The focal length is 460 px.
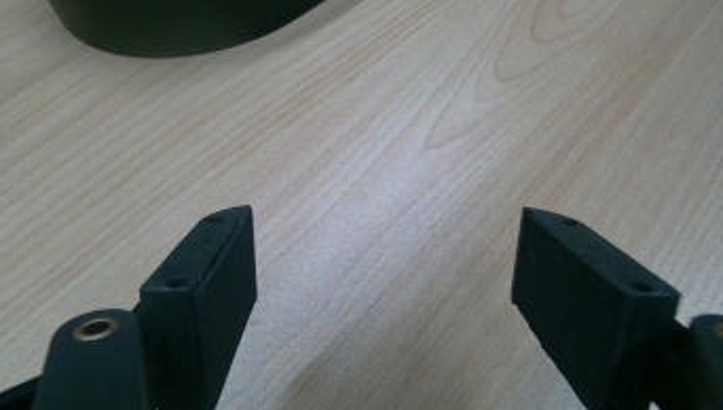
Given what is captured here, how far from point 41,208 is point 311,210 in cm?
9.5

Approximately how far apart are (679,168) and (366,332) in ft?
0.388

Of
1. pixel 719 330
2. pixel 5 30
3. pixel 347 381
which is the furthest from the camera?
pixel 5 30

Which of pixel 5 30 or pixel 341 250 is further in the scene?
pixel 5 30

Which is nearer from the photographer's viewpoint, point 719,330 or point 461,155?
point 719,330

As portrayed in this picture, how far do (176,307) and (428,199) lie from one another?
0.329ft

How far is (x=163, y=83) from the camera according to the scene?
19.0 cm

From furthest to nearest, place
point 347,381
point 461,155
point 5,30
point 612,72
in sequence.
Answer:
point 5,30, point 612,72, point 461,155, point 347,381

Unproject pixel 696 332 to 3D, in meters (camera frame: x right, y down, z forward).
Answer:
(0.047, 0.018, 0.066)

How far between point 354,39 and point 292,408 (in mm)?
153

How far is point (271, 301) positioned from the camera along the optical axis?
0.133 meters

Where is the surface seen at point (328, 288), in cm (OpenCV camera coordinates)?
(-1.0, 2.5, 13.5)

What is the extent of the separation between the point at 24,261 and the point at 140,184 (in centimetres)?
4.3

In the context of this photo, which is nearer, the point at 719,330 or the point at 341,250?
the point at 719,330

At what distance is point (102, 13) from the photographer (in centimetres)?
18.5

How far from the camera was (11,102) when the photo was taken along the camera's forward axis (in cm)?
18.7

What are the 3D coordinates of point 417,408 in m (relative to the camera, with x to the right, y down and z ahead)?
(0.014, 0.052, 0.116)

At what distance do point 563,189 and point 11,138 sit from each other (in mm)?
206

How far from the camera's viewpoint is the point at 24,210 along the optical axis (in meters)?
0.154

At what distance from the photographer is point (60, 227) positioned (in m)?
0.150

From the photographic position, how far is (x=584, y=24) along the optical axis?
20.2 centimetres

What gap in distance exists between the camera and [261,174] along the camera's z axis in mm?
160

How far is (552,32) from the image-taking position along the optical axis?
0.199 metres
